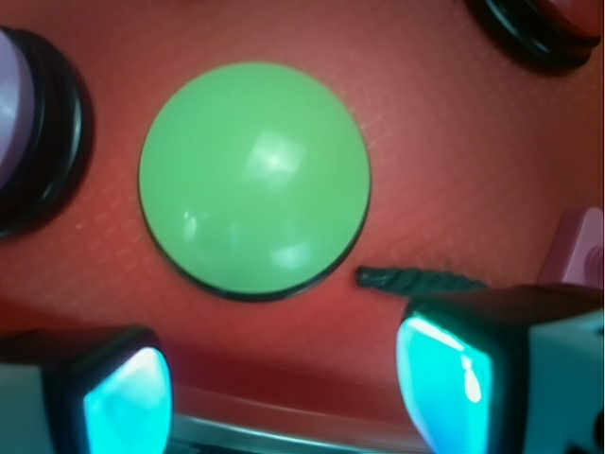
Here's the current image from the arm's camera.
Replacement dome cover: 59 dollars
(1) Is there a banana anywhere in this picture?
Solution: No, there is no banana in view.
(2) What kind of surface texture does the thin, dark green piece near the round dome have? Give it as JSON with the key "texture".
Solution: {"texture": "twisted ridges"}
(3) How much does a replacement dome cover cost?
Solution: A replacement dome cover costs 59 dollars.
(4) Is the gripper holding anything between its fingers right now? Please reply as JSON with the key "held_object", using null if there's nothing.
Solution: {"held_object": null}
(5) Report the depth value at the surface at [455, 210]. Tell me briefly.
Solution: Estimated at 13.0 centimeters.
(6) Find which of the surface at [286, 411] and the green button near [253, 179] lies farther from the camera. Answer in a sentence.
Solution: The surface at [286, 411] is the more distant one.
